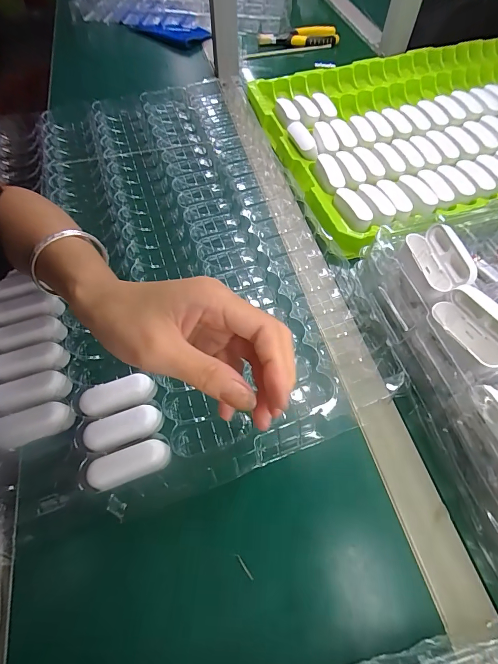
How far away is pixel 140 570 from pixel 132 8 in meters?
0.99

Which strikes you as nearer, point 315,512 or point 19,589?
point 19,589

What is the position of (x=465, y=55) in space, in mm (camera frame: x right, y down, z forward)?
(418, -532, 620)

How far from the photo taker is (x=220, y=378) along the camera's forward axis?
199 millimetres

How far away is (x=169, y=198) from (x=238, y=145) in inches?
6.05

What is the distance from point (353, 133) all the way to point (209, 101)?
9.99 inches

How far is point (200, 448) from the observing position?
322 millimetres

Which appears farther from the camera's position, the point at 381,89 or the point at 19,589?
the point at 381,89

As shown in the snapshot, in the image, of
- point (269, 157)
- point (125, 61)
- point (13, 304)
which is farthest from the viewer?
point (125, 61)

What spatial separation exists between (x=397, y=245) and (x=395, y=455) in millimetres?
193

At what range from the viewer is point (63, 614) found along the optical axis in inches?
10.64

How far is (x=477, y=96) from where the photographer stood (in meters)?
0.51

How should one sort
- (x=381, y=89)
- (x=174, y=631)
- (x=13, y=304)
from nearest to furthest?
(x=174, y=631) < (x=13, y=304) < (x=381, y=89)

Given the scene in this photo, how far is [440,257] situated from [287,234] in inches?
7.17

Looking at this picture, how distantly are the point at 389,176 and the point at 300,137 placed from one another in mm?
137

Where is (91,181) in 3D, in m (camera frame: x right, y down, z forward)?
(-0.219, -0.211, 0.475)

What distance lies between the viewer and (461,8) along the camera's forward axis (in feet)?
2.12

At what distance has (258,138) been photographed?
0.52m

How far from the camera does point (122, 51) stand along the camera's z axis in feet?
2.29

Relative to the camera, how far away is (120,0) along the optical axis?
712 millimetres

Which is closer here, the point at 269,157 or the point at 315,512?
the point at 315,512

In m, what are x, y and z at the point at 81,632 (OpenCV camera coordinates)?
(-0.117, 0.209, 0.266)

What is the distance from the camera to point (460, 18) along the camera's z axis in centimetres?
65.6
